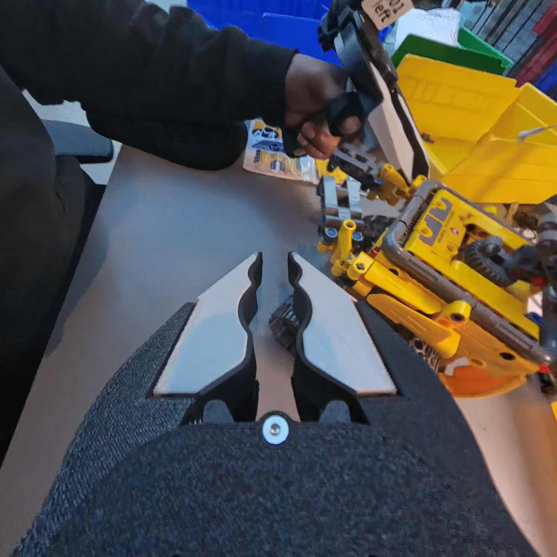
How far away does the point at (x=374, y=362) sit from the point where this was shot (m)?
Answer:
It's about 0.071 meters away.
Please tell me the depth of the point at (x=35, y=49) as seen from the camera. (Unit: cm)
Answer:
I'd estimate 21.3 centimeters.
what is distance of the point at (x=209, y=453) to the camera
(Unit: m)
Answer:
Depth: 0.048 meters.
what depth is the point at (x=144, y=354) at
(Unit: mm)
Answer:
It's 73 millimeters away.
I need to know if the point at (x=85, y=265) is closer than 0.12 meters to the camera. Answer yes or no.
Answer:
No
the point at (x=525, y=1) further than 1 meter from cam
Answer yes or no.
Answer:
Yes
